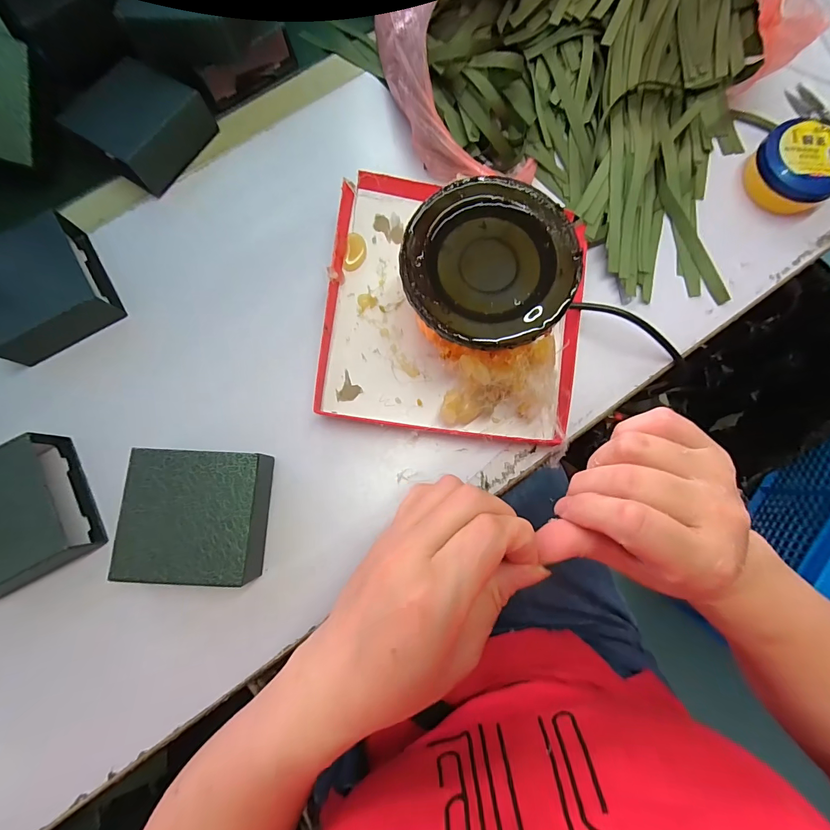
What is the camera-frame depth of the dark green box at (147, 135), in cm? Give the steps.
Edges: (95, 82), (193, 161)
Real size across the line of sight ≈ 11.2 cm
Size in pixels = sqrt((193 - 95)^2 + (161 - 82)^2) = 126 px
Focal length ≈ 390 px
Distance from the camera = focal length * real size / size in pixels = 390 * 11.2 / 126 = 34.7 cm
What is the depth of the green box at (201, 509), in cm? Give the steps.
Edges: (118, 517), (268, 517)
Real size across the line of sight ≈ 11.0 cm
Size in pixels = 268 - 118 = 150 px
Distance from the camera = focal length * real size / size in pixels = 390 * 11.0 / 150 = 28.6 cm
